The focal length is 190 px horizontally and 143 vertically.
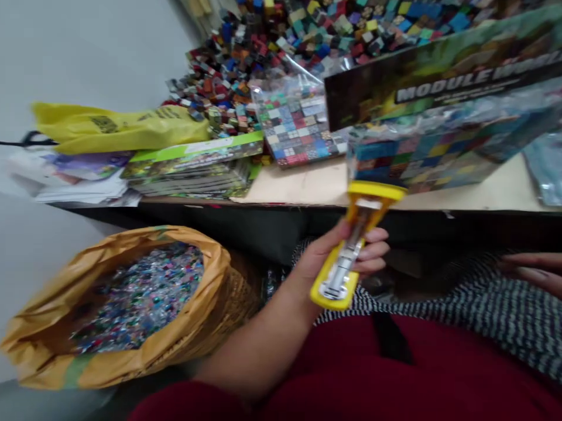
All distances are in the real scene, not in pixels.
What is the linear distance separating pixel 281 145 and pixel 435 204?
0.296 meters

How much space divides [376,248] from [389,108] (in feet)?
0.571

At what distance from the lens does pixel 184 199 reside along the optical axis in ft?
1.433

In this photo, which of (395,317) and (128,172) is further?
(128,172)

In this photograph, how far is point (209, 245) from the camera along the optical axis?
0.481 m

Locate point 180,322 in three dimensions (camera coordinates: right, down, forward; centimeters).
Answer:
(-19.7, 29.1, 37.6)

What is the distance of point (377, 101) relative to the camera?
0.161 metres

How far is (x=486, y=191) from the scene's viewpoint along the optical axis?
25.6 cm

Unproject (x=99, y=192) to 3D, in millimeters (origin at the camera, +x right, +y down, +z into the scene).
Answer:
(-407, -53, 449)

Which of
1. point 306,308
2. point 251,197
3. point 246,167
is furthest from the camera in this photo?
point 246,167

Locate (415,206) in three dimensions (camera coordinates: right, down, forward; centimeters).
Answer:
(21.1, -0.9, 27.6)

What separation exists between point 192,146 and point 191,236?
28.2 cm

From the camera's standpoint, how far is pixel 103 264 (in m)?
0.502

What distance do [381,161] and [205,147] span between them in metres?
0.369

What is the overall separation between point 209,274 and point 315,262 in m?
0.309

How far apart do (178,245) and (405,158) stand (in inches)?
27.91

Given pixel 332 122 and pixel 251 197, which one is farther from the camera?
pixel 251 197

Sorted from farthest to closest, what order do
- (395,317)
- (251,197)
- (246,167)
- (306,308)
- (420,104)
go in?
(246,167), (251,197), (395,317), (306,308), (420,104)

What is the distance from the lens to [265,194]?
0.371m

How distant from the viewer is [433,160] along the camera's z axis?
21.6 cm

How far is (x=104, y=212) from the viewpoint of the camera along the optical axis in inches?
32.91

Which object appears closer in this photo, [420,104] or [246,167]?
[420,104]

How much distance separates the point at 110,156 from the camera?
492mm
